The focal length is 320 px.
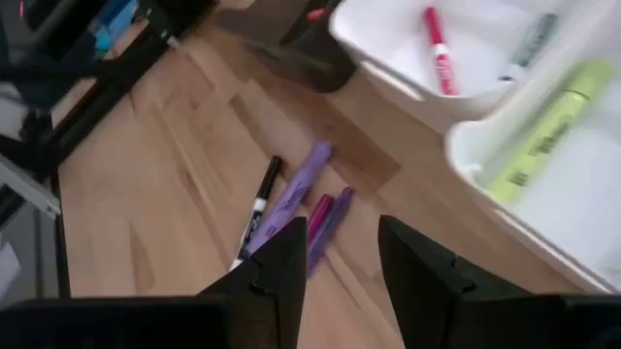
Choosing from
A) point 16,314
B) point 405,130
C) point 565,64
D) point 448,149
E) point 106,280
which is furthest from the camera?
point 106,280

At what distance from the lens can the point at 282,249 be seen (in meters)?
0.079

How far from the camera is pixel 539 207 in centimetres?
20.0

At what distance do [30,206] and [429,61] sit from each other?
678mm

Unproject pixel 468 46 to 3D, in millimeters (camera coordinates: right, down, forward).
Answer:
(129, -110, 266)

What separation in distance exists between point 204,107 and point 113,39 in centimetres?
40.5

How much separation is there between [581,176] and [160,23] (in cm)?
57.3

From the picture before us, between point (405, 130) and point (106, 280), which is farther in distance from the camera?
point (106, 280)

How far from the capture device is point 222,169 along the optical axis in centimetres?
35.7

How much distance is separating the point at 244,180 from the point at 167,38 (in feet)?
1.043

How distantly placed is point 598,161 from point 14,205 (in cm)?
81.5

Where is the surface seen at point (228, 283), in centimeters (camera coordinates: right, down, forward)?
(-1.8, 2.2, 6.3)

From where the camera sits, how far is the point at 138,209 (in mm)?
403

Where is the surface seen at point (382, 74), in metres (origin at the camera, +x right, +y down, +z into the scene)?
(0.047, -0.071, 0.221)

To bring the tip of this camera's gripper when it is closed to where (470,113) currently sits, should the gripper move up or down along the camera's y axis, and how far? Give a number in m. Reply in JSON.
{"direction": "up", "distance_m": 0.054}

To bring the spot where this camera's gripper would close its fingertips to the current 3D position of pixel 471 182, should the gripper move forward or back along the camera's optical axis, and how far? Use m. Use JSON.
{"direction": "forward", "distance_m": 0.045}

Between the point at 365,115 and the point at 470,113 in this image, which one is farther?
the point at 365,115

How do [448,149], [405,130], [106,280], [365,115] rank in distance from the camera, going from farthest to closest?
[106,280], [365,115], [405,130], [448,149]

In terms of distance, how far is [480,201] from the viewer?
17.9cm

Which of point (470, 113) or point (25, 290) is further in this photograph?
point (25, 290)

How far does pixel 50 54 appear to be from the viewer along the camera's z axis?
2.303 ft

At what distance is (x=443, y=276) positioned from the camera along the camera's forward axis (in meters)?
0.065

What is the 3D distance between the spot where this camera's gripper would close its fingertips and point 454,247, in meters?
0.143

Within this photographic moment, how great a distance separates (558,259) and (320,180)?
18.6cm

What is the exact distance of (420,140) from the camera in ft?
0.849

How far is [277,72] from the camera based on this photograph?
0.353 meters

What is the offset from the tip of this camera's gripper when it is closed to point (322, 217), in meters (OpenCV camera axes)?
(-0.005, 0.018, 0.161)
